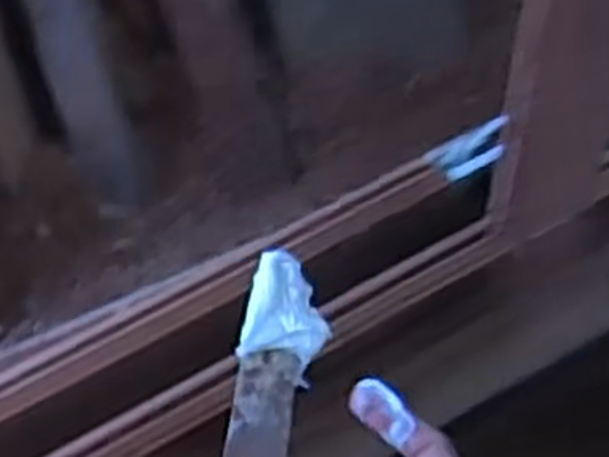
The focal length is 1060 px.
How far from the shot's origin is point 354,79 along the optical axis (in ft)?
4.801

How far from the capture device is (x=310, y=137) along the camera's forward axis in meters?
1.459

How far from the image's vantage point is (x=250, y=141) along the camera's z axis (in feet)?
4.725

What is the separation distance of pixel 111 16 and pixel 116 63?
62mm

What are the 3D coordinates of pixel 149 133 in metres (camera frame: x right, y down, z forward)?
(-0.207, -0.127, 1.406)

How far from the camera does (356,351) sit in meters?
0.818

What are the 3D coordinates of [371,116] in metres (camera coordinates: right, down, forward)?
(0.094, -0.159, 1.495)

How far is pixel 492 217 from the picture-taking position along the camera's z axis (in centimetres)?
78.9

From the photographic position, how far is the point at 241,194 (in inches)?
57.83

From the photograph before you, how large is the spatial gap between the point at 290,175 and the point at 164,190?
17.8cm

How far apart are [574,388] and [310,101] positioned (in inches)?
21.30

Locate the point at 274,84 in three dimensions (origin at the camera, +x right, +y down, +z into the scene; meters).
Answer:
(-0.040, -0.194, 1.417)

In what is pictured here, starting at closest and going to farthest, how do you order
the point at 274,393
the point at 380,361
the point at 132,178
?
the point at 274,393, the point at 380,361, the point at 132,178

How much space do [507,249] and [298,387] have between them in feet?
1.254

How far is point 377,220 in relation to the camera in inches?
32.46

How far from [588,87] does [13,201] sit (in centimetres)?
88.2

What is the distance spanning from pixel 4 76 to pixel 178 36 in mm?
229

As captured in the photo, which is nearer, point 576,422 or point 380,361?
point 380,361

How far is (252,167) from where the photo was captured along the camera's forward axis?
1.455 metres

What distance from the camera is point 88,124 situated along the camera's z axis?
4.414 ft

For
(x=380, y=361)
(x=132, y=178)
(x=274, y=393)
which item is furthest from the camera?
(x=132, y=178)

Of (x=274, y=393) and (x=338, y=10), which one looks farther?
(x=338, y=10)

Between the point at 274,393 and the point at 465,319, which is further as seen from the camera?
the point at 465,319
